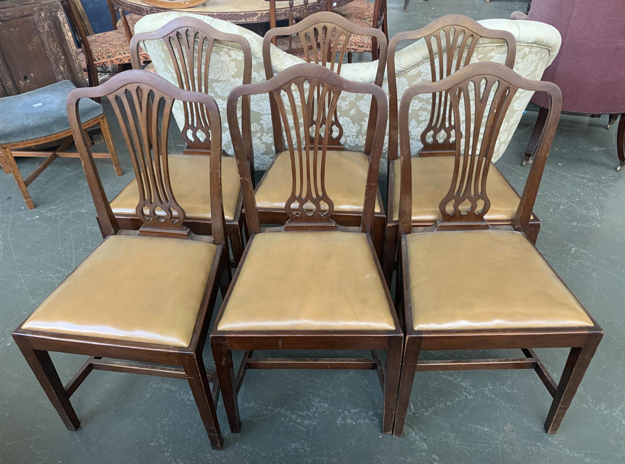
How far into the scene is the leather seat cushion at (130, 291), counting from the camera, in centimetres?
about 137.5 centimetres

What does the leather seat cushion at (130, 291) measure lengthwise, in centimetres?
about 52.0 centimetres

